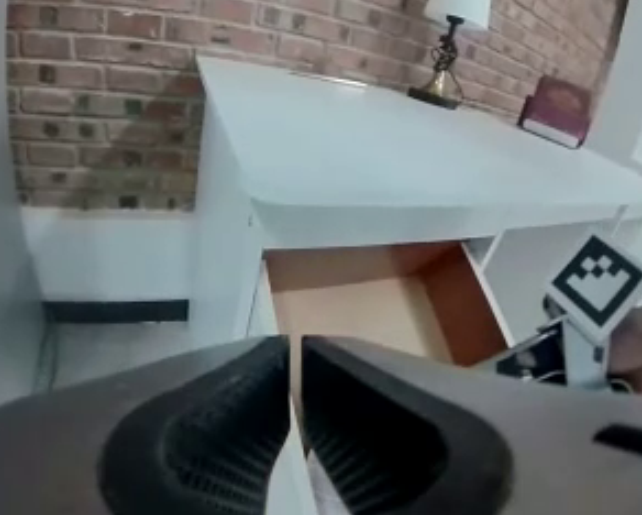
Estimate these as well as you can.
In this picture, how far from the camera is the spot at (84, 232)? 68.4 cm
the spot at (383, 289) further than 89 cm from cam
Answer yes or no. no
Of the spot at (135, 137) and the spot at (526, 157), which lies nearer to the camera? the spot at (526, 157)
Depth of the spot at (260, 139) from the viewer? 24.6 cm
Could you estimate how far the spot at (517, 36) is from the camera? 86.0 cm
